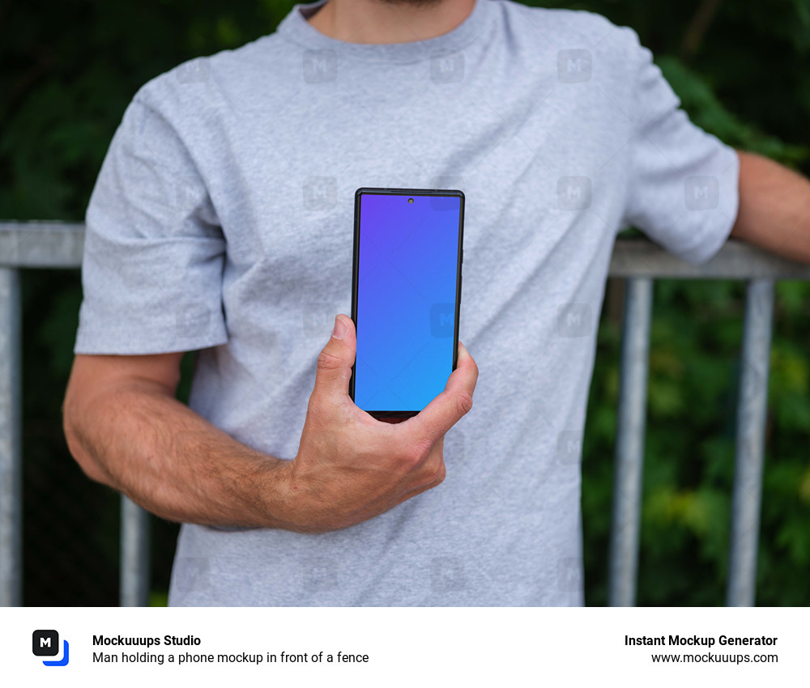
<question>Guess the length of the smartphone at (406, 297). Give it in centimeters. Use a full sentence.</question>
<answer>The real-world length of the smartphone at (406, 297) comes to approximately 16.0cm.</answer>
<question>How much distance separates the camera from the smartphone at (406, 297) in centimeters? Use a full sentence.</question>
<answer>Along the camera's viewing axis, the smartphone at (406, 297) is 86.9cm out.</answer>
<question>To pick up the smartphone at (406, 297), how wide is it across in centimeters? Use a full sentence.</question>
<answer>To grasp the smartphone at (406, 297), the gripper must open about 7.5cm.</answer>
